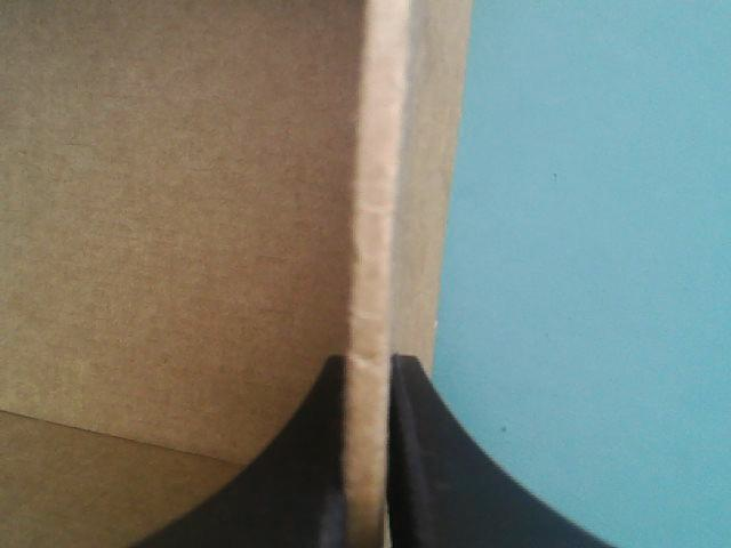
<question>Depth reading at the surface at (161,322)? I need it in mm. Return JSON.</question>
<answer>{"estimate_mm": 180}</answer>
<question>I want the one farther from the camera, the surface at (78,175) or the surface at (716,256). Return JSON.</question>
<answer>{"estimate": "surface at (716,256)"}</answer>
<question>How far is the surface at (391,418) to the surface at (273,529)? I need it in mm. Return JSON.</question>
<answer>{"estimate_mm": 39}</answer>
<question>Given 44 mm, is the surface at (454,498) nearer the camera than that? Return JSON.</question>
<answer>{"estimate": false}</answer>
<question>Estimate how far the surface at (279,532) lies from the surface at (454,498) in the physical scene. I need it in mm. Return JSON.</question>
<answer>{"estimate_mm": 22}</answer>
